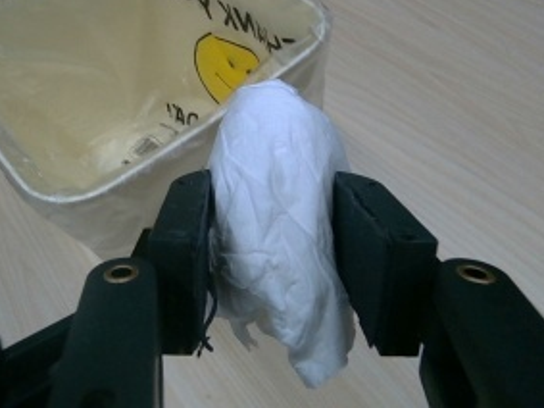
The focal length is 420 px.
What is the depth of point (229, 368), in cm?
24.7
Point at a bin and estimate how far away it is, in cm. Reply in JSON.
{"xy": [91, 66], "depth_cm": 28.9}
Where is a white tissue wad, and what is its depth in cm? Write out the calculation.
Position in the image: (277, 154)
Edge pixels: (274, 81), (284, 343)
Size in the image = sqrt((284 - 274)^2 + (343 - 81)^2) = 262 px
True size ≈ 6.4 cm
Distance = focal length * true size / size in the image = 420 * 6.4 / 262 = 10.3 cm
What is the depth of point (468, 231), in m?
0.285
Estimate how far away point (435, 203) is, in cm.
29.9
